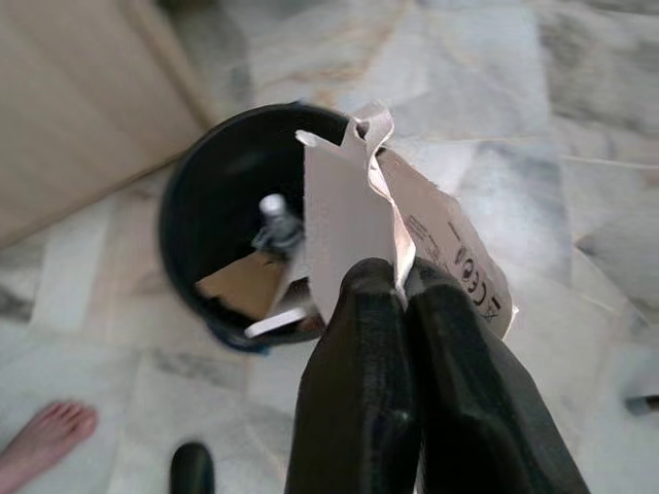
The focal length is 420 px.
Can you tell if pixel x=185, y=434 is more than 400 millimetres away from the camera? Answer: Yes.
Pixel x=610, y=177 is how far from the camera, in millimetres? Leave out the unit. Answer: 823
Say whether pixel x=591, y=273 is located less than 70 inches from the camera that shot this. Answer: Yes.
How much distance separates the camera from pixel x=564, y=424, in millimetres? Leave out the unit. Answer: 701
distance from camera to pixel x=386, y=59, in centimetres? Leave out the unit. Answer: 89.2
